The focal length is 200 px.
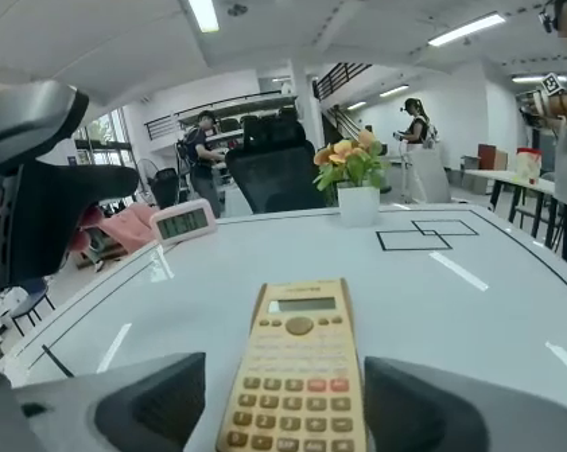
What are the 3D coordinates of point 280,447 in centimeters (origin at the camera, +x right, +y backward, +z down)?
(-0.1, -5.9, 9.8)

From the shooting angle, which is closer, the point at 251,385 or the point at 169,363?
the point at 169,363

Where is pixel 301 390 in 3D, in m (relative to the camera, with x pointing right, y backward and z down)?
(0.010, -0.086, 0.087)

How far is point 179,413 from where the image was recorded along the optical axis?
0.050 meters

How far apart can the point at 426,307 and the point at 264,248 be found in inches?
9.30

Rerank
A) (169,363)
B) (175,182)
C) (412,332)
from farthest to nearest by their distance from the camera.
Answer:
1. (175,182)
2. (412,332)
3. (169,363)

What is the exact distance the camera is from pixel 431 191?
3.074 ft

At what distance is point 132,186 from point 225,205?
8.237ft

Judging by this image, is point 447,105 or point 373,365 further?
point 447,105

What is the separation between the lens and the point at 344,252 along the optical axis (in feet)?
0.875

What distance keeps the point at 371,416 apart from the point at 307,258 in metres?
0.210

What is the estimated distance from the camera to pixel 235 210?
2.538 metres

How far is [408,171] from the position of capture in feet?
10.222

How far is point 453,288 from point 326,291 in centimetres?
13.1

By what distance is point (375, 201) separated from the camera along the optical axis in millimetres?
313

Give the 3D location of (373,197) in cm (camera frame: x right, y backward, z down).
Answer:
(14.2, -31.0, -4.9)

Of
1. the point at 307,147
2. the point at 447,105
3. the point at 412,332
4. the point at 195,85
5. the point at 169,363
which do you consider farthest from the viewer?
the point at 195,85

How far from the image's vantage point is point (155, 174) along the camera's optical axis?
258.9 cm

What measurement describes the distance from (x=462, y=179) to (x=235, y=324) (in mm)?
5182

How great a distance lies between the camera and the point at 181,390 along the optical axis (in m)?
0.054

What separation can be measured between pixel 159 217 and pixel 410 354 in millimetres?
473

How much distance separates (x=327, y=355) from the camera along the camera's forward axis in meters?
0.106

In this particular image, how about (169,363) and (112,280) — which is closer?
(169,363)
